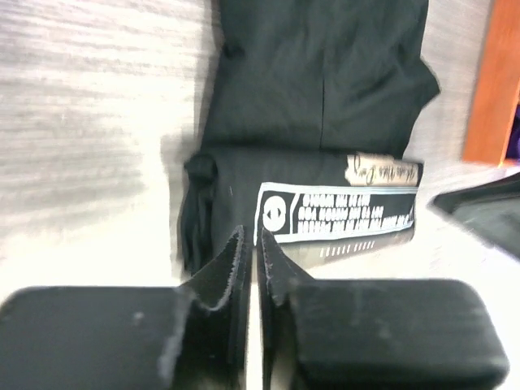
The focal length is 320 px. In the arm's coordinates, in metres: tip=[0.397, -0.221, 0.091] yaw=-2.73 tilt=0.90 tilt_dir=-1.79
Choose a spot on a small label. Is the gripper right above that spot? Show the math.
Small label: at (367, 170)
Where the gripper would land: (206, 215)
Gap right in the image ≈ 0.137 m
Gap up in the image ≈ 0.019 m
Image right, in the arm's axes = (cos(yaw), sin(yaw)) = (cos(-2.73), sin(-2.73)) = (-0.916, -0.400)
Image up, in the arm's axes = (-sin(yaw), cos(yaw)) = (0.400, -0.916)
Move = gap right * image right + gap up * image up = 0.137 * (-0.916, -0.400) + 0.019 * (0.400, -0.916) = (-0.118, -0.072) m
New position = tip + move = (0.397, -0.221) + (-0.118, -0.072) = (0.279, -0.293) m
Distance to move = sqrt((-0.118)^2 + (-0.072)^2) = 0.138 m
Lined up (within 0.02 m)? 0.138 >= 0.02, so no
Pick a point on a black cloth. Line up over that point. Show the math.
Black cloth: at (327, 75)
Where the gripper would land: (206, 215)
Gap right in the image ≈ 0.106 m
Gap up in the image ≈ 0.090 m
Image right, in the arm's axes = (cos(yaw), sin(yaw)) = (cos(-2.73), sin(-2.73)) = (-0.916, -0.400)
Image up, in the arm's axes = (-sin(yaw), cos(yaw)) = (0.400, -0.916)
Move = gap right * image right + gap up * image up = 0.106 * (-0.916, -0.400) + 0.090 * (0.400, -0.916) = (-0.061, -0.125) m
New position = tip + move = (0.397, -0.221) + (-0.061, -0.125) = (0.336, -0.346) m
Distance to move = sqrt((-0.061)^2 + (-0.125)^2) = 0.139 m
Lined up before moving (within 0.02 m)? 0.139 >= 0.02, so no
